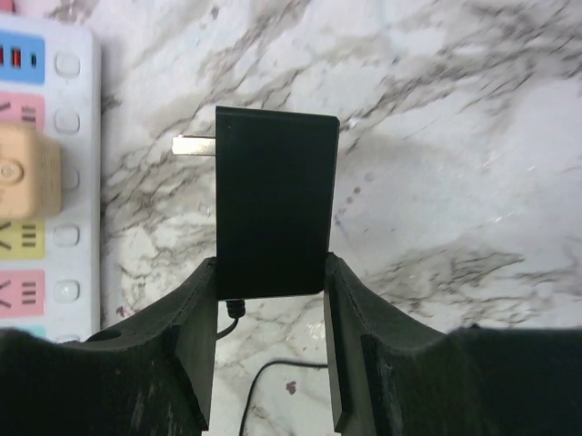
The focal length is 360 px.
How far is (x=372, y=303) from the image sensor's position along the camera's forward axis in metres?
0.094

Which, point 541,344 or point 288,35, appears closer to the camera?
point 541,344

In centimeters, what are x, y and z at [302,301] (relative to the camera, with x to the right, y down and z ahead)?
(0.6, 5.6, 24.6)

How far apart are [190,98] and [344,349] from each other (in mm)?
228

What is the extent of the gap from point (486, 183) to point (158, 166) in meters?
0.231

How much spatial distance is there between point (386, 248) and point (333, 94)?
10.8 cm

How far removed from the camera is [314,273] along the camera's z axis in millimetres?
138

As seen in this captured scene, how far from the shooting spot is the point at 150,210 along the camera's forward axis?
280mm

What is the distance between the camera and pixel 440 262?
220 mm

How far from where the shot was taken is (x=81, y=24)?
11.64 inches

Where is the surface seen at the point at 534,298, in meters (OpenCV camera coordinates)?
(0.140, 0.046, 0.206)

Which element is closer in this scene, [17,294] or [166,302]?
[166,302]

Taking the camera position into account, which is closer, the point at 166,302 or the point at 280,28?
the point at 166,302

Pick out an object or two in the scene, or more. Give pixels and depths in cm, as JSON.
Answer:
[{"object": "tabletop", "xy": [455, 109], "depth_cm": 21.6}, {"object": "black plug", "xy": [273, 200], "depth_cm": 12.6}]

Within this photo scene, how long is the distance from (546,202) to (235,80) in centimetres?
21.5

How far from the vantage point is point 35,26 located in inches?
9.90

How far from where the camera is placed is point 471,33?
21.2 cm

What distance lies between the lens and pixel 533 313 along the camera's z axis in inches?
8.11
